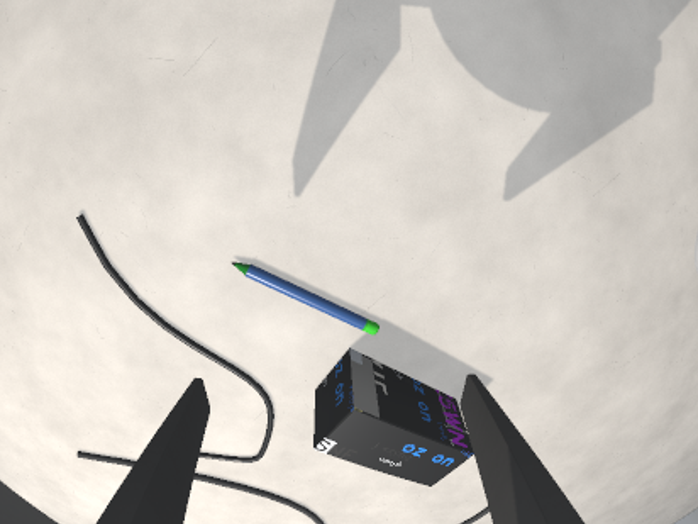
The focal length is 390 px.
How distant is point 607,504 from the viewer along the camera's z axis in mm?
359

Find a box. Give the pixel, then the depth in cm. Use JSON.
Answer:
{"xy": [388, 421], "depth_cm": 18.2}

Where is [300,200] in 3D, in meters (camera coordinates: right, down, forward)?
(-0.023, -0.029, 0.182)

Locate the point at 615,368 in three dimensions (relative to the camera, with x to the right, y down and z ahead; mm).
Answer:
(210, 76, 243)

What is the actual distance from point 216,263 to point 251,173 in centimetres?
5.2

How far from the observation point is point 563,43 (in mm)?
150

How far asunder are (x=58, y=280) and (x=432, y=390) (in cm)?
24.9

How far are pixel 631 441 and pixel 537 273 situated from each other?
26.9 cm

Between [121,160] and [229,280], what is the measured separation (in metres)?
0.09

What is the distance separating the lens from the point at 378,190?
0.18 m

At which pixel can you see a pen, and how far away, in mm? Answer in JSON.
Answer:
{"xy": [307, 297], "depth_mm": 197}

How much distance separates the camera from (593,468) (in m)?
0.31

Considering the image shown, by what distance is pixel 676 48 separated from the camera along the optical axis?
0.471 feet

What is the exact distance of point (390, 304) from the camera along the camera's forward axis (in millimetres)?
209

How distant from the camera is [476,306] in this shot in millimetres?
212

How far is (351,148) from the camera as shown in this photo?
173 mm
